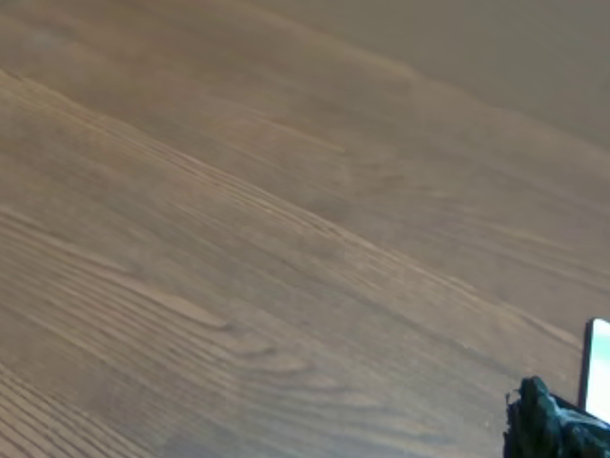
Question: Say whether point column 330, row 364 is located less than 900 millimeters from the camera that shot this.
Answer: Yes.

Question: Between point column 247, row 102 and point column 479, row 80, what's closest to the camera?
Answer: point column 247, row 102

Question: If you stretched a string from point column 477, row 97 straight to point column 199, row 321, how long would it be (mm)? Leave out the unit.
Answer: 559

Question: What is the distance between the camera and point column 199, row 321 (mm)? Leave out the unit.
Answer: 471

